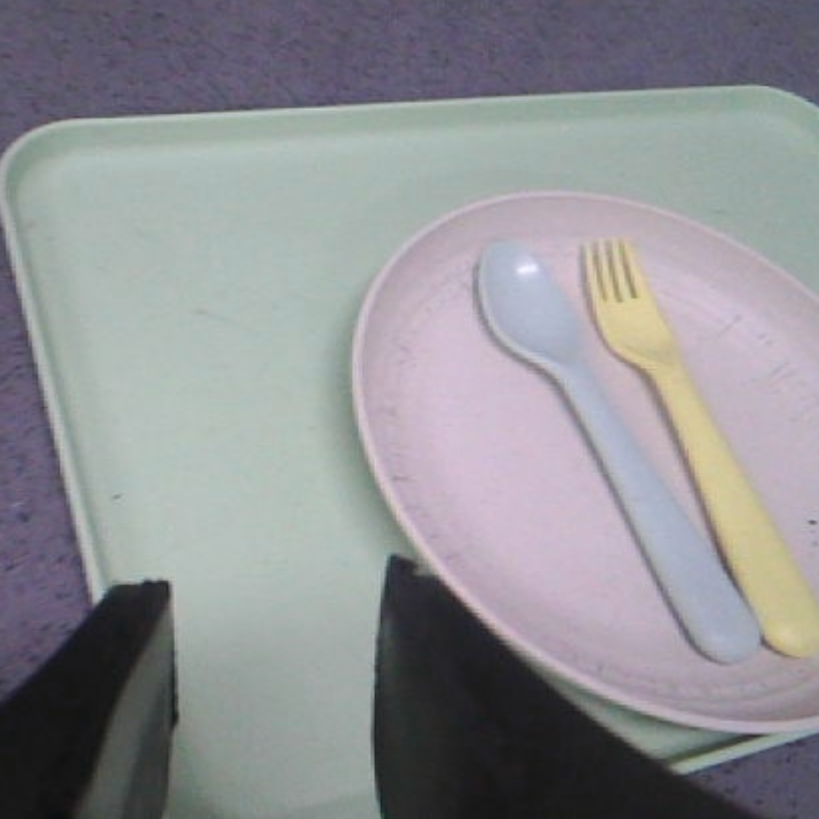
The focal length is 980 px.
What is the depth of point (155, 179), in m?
0.364
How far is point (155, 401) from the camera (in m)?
0.313
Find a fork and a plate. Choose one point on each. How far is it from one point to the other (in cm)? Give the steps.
Fork: at (635, 329), depth ~ 36.4 cm
Plate: at (483, 467), depth ~ 32.1 cm
Difference in the image plane ~ 8.1 cm
Depth difference = 36.4 - 32.1 = 4.3 cm
Distance = sqrt(difference in the image plane**2 + depth difference**2) = sqrt(8.1**2 + 4.3**2) = 9.2 cm
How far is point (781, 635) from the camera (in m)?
0.303
